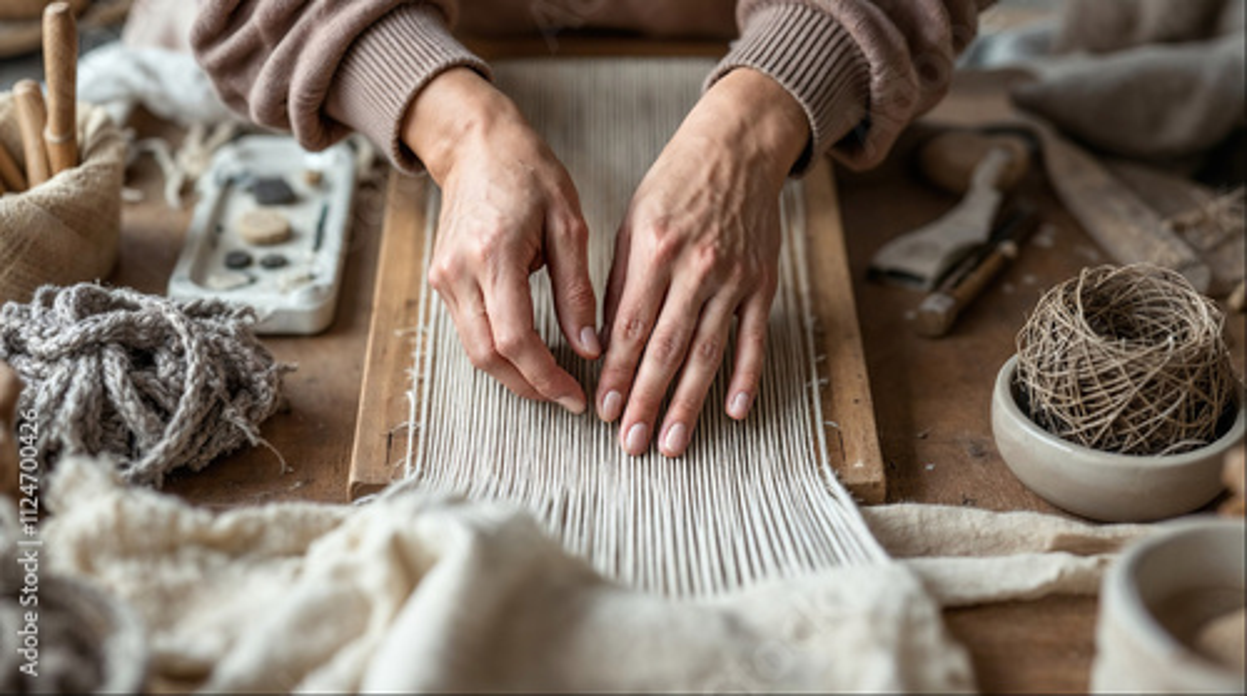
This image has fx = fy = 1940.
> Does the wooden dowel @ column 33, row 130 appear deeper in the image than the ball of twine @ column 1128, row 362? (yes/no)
yes
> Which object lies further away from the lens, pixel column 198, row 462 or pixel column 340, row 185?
pixel column 340, row 185
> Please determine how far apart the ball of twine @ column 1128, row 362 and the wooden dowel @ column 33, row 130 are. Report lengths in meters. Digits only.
0.570
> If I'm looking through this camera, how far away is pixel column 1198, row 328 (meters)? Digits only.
0.871
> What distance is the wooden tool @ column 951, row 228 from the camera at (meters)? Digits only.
1.108
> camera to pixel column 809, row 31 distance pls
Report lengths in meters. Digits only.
1.027
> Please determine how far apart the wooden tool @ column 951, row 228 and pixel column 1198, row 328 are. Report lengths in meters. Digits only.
0.255
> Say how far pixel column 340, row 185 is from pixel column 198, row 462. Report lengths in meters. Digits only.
0.272
